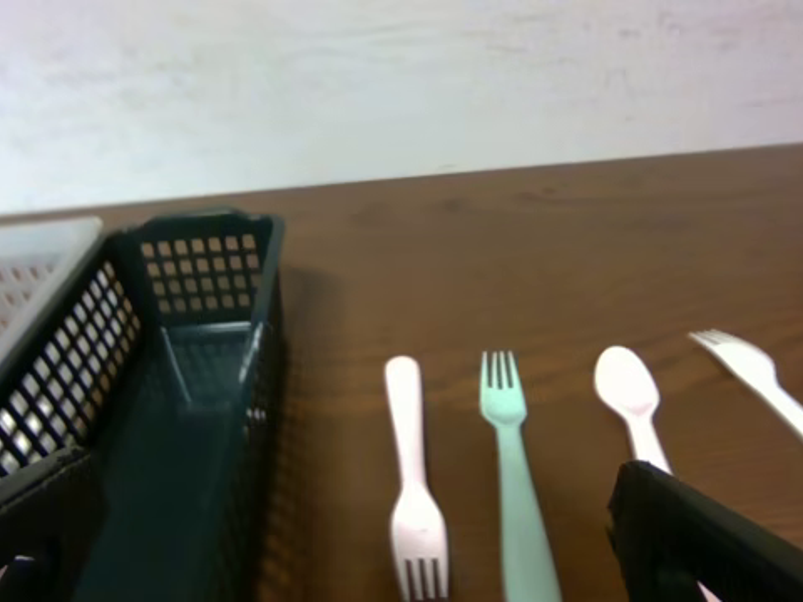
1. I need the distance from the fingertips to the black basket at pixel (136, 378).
About 12.3 in.
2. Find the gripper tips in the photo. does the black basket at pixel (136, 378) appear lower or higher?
Higher.
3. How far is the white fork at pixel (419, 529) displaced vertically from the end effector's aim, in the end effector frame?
5.3 in down.
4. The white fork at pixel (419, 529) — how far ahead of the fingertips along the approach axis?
About 4.6 in.
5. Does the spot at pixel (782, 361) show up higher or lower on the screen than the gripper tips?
Higher.
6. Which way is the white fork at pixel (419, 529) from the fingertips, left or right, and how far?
1.2 in to the right.
